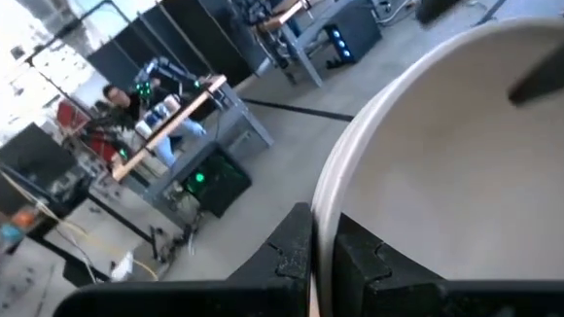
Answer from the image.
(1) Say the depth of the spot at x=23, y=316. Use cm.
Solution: 308.3
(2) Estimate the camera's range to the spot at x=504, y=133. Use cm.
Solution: 12.5
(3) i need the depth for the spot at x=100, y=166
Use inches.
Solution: 119.9
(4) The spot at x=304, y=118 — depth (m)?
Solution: 3.634
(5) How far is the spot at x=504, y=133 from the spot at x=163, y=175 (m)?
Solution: 3.178
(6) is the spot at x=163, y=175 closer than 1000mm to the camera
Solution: No.
